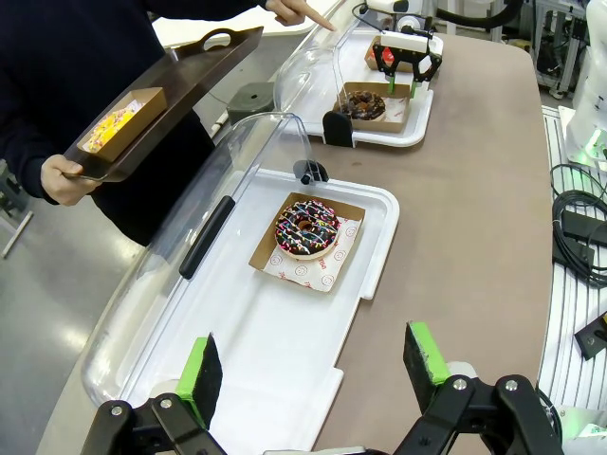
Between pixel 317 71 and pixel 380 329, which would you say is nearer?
pixel 380 329

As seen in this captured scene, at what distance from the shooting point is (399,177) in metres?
0.563

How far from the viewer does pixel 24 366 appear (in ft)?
4.967

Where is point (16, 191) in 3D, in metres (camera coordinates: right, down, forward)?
(-2.703, -0.380, 2.415)

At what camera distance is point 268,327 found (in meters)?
0.461

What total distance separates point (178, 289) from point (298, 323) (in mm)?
193

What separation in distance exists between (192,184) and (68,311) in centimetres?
184.4

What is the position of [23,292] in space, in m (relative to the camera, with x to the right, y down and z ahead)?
(-1.991, 0.429, 1.836)

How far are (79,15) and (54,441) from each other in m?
1.936

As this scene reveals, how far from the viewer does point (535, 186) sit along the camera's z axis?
49.7 cm

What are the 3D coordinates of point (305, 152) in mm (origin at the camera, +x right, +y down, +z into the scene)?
(4, -121, 511)

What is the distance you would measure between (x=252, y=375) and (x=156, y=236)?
220mm

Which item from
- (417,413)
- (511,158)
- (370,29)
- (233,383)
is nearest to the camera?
(417,413)

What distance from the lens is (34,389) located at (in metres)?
1.421

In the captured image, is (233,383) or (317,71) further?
(317,71)

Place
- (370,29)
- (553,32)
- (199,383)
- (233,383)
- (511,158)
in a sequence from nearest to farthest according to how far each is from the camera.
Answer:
(199,383)
(233,383)
(511,158)
(370,29)
(553,32)

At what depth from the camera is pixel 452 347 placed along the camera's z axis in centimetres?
39.9

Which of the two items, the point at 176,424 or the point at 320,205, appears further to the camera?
the point at 320,205

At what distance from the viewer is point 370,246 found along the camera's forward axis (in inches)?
19.13

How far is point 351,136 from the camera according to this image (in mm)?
602

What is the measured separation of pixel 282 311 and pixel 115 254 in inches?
67.84

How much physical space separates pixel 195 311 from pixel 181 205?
7.23 inches

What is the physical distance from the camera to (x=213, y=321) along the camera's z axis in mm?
480
